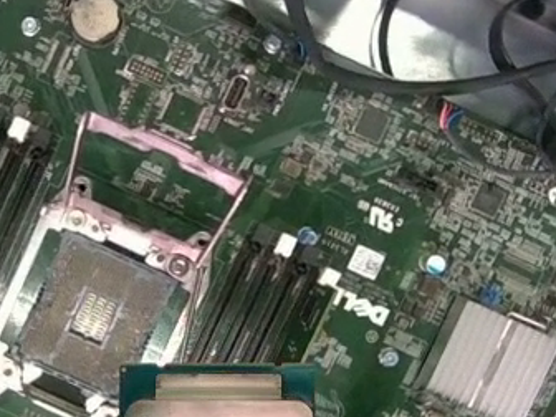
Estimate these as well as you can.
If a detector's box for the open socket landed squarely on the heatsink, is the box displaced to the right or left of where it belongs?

Right

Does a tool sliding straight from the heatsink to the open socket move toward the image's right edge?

No

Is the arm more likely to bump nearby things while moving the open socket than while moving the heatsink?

Yes

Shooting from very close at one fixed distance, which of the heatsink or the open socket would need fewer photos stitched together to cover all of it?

The heatsink

